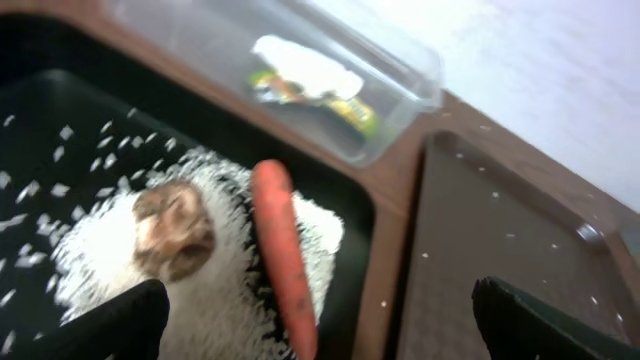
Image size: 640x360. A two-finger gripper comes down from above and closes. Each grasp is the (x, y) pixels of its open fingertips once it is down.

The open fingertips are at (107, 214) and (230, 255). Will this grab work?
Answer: Yes

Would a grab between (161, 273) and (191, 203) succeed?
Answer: No

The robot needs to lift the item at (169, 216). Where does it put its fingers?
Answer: [[111, 251], [221, 226]]

